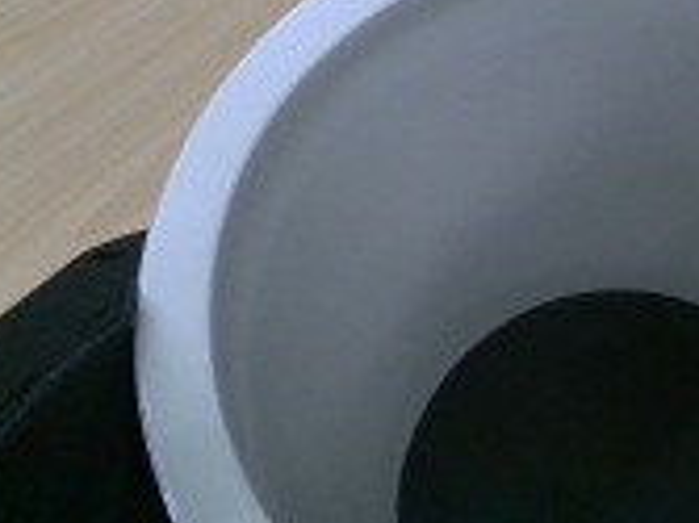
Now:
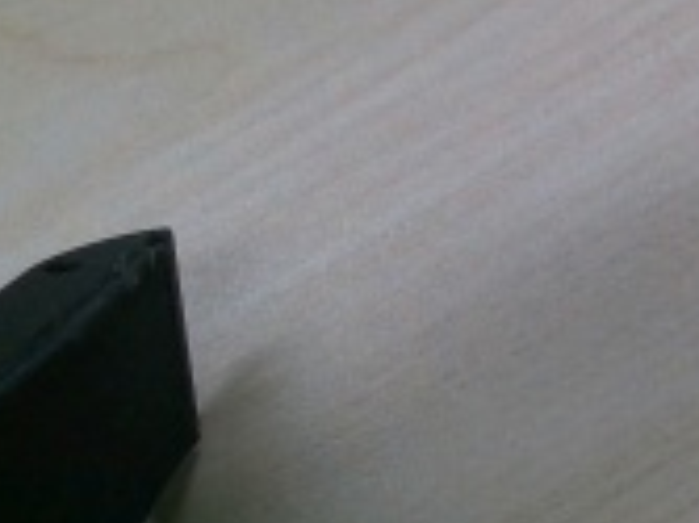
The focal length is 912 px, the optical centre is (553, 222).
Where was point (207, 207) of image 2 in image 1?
out of view
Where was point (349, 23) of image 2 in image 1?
out of view
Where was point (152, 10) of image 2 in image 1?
out of view
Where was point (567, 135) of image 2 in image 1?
out of view
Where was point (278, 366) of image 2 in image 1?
out of view
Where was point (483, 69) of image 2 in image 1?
out of view
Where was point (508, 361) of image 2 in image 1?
out of view
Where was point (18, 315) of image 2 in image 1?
on the gripper
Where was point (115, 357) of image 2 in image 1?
on the gripper
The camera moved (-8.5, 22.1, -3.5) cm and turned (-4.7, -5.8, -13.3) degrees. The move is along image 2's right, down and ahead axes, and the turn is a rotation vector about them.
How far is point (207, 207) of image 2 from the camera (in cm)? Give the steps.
Match in image 1: out of view, so can't triangulate
Estimated depth ≈ 11.1 cm
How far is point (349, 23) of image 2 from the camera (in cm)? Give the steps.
Match in image 1: out of view, so can't triangulate
Estimated depth ≈ 12.2 cm
